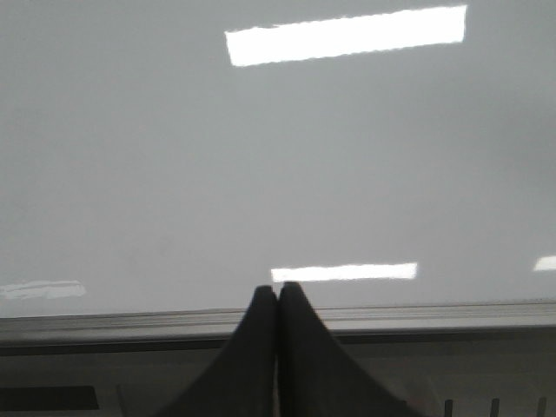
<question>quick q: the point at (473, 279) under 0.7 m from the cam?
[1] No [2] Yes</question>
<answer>[2] Yes</answer>
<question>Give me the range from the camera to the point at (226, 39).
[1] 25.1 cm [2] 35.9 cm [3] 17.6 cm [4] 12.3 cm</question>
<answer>[2] 35.9 cm</answer>
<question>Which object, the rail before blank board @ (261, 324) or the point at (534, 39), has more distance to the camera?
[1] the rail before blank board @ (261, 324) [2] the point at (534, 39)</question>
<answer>[2] the point at (534, 39)</answer>
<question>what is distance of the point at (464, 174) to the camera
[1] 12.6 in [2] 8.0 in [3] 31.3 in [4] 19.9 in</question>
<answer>[1] 12.6 in</answer>
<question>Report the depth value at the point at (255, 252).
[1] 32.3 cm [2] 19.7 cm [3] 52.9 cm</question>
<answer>[1] 32.3 cm</answer>
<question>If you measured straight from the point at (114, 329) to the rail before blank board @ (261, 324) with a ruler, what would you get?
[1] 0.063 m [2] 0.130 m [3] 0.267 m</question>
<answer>[3] 0.267 m</answer>
